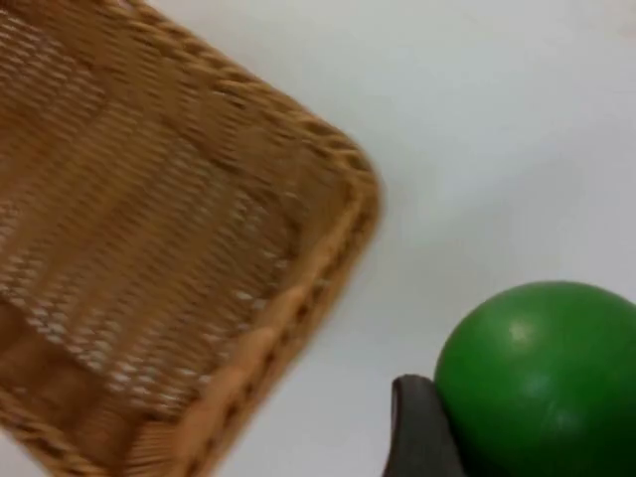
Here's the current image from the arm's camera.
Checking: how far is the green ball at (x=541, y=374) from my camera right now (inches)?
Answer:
That's 3.9 inches.
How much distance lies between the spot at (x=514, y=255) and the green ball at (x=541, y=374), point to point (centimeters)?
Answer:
~32.6 centimeters
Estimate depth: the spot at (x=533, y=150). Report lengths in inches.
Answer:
Maybe 17.0 inches.
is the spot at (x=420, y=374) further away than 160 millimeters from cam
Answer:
yes
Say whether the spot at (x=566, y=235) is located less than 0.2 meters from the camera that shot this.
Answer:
no
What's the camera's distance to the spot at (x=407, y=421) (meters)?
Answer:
About 0.097 meters.
